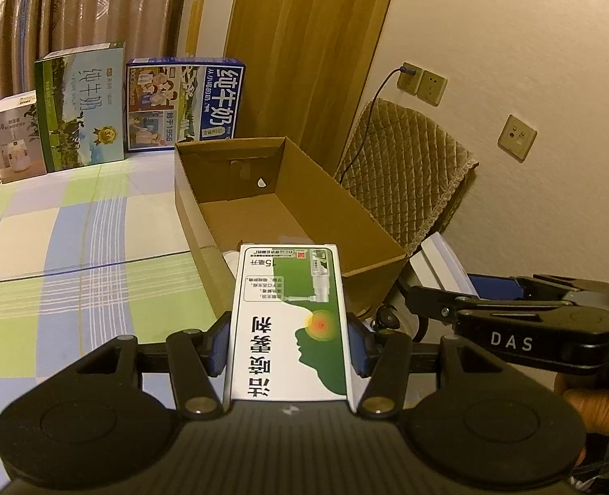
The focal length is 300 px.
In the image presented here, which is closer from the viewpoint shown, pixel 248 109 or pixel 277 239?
pixel 277 239

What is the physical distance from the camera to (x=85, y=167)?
1.773 ft

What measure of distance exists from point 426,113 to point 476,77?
0.641ft

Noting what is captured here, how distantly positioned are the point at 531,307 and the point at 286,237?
1.442ft

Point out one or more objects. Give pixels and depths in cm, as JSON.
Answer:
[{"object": "open cardboard box", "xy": [379, 247], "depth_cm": 39.4}, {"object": "checked tablecloth", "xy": [74, 271], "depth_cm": 35.8}, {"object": "green-and-white medicine box", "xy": [290, 319], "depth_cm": 12.9}]

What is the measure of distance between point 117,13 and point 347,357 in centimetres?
159.1

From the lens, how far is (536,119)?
0.501 m

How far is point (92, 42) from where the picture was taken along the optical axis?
0.884 m

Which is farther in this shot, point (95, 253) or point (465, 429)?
point (95, 253)

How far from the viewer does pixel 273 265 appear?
15.1cm

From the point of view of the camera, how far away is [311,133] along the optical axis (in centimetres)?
96.8

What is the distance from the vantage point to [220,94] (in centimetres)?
62.8

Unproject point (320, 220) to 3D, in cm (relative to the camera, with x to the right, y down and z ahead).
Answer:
(2.7, -4.5, 50.2)

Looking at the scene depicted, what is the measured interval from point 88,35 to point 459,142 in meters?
1.554

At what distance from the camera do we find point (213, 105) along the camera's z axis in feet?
2.097

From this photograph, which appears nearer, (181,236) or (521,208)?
(181,236)

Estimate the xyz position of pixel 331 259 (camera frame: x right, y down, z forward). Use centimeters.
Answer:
(1.4, 0.6, 15.6)

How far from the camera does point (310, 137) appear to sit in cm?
97.6
